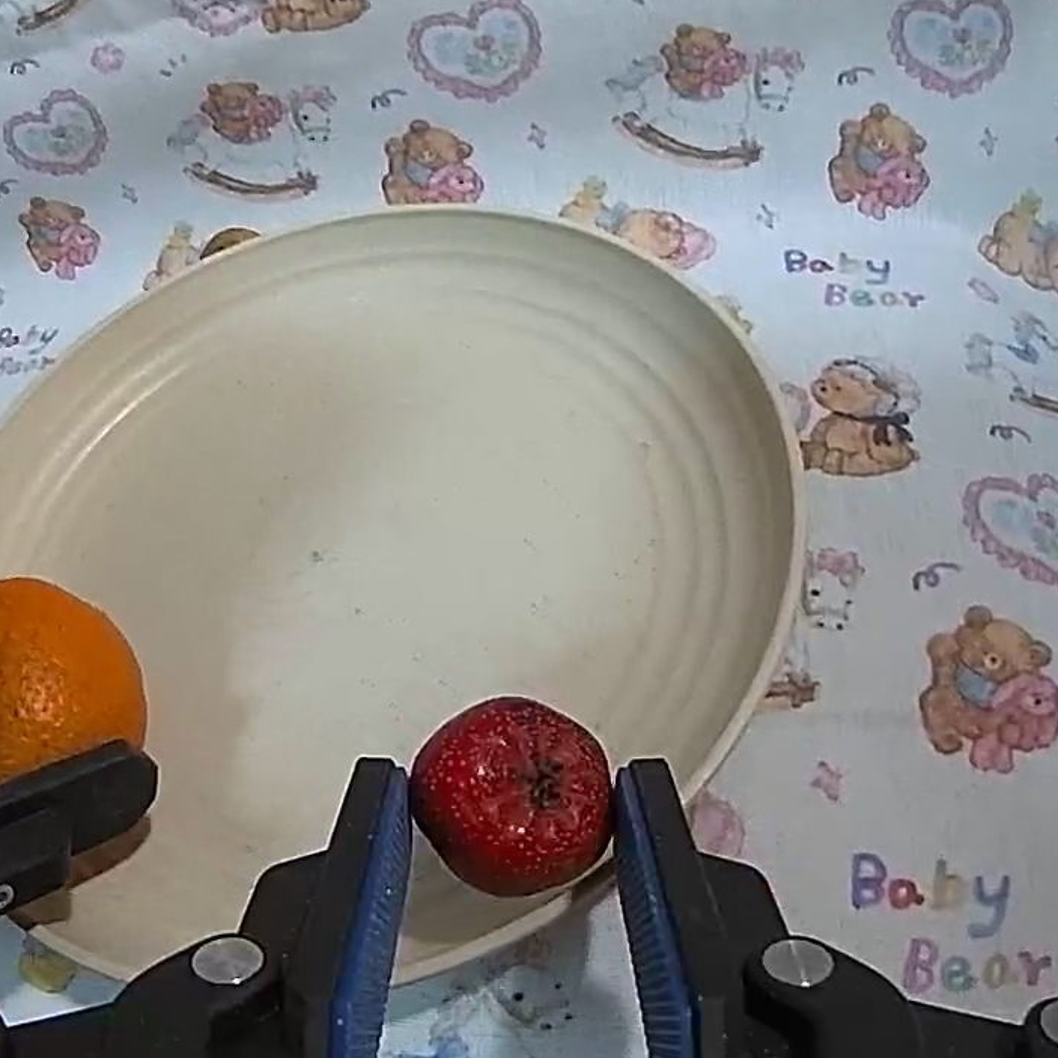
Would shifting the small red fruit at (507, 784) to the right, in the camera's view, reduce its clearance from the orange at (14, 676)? No.
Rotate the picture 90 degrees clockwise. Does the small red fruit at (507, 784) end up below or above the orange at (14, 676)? Below.
